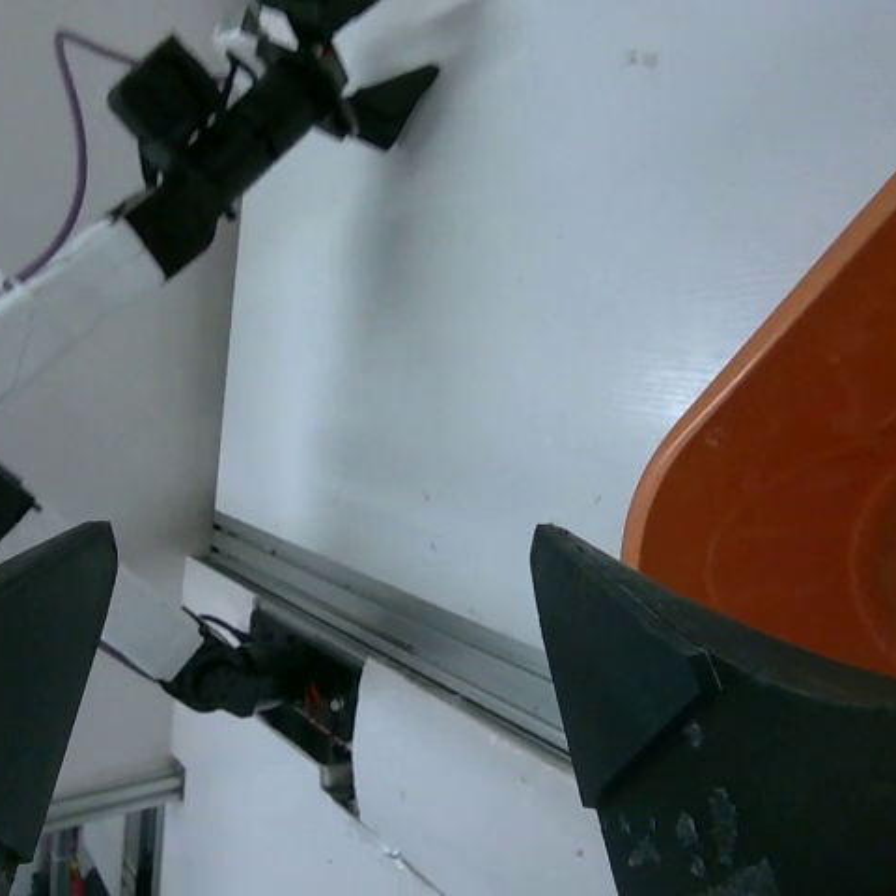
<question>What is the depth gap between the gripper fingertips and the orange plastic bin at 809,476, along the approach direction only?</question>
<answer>Approximately 9.0 cm.</answer>
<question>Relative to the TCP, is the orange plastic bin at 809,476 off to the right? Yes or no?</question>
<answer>Yes.</answer>
